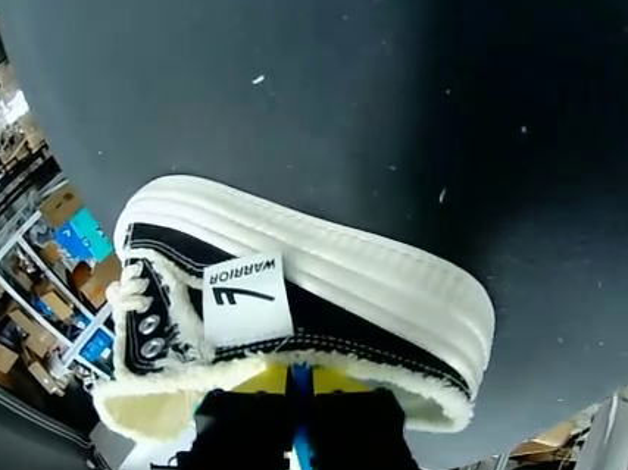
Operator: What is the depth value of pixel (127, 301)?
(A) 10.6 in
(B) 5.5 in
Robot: B
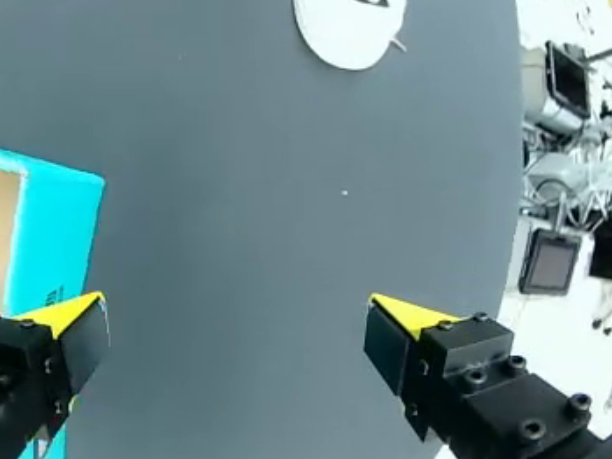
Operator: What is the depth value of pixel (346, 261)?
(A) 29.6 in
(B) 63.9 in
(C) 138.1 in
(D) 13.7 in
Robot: D
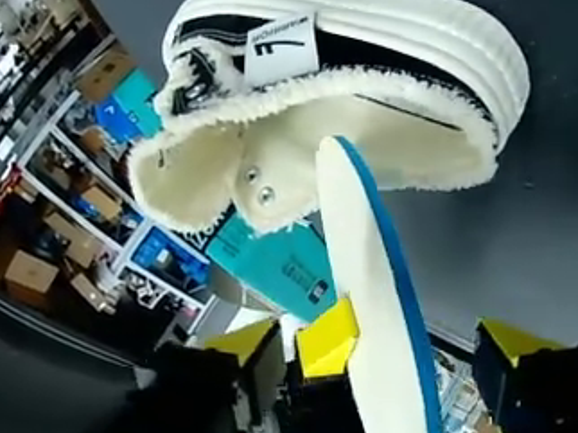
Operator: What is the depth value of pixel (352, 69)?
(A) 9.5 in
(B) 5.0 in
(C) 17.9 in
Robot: B
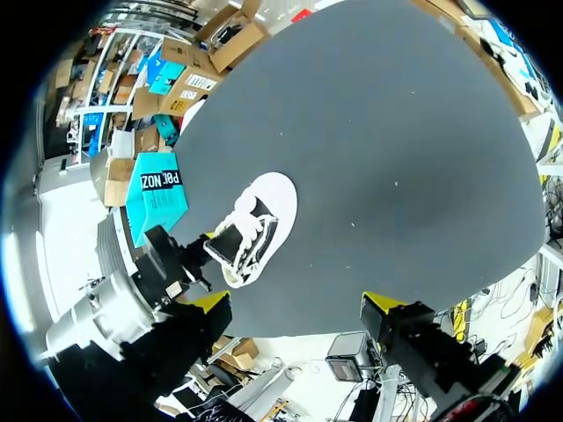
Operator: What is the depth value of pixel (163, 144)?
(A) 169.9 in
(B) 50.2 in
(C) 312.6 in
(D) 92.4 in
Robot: B
